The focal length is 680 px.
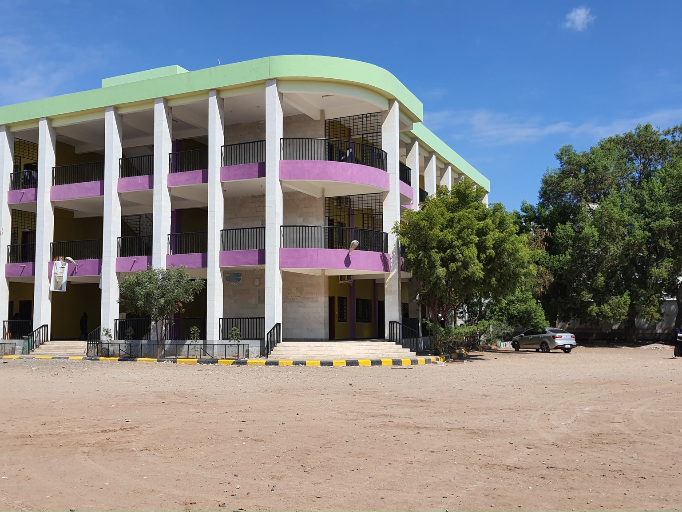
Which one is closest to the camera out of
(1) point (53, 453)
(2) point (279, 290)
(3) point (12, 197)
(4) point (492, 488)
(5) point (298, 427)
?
(4) point (492, 488)

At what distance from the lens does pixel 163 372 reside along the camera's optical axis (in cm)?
2038

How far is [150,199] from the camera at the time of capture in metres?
31.6

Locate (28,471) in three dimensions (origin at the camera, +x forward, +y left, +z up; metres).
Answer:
(7.09, 3.32, -2.29)

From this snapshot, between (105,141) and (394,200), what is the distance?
13.6m

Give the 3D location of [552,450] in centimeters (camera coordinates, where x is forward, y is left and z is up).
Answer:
(852, -263, -242)

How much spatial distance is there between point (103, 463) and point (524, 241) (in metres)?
22.4

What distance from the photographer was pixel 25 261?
33281 millimetres

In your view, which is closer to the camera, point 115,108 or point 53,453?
point 53,453

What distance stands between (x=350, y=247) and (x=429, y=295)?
413 centimetres

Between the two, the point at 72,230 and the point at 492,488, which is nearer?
the point at 492,488

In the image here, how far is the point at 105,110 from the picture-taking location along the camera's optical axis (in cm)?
3059

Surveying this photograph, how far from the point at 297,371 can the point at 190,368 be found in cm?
380

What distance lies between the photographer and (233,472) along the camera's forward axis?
7.26m

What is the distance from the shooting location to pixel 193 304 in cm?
3415

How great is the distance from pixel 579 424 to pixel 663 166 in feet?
120

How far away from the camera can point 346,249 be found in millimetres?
28117

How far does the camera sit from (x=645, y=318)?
40.0m

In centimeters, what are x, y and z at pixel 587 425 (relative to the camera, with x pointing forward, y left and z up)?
(1057, -379, -260)

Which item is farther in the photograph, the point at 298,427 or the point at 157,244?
the point at 157,244

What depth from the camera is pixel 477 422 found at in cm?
1070

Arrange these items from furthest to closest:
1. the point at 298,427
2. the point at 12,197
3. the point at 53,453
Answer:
the point at 12,197 > the point at 298,427 > the point at 53,453

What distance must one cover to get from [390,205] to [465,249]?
16.7ft
